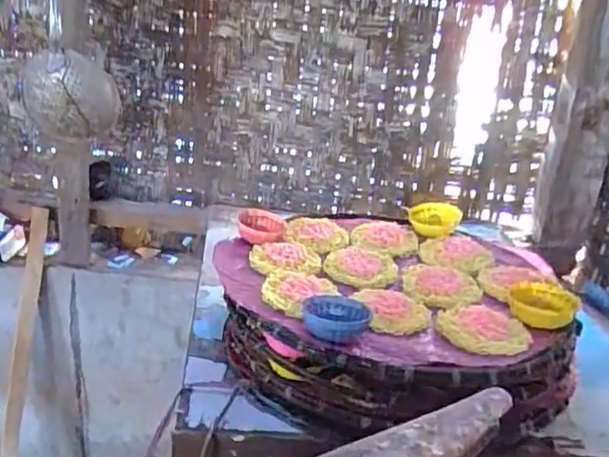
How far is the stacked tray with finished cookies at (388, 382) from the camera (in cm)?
65.7
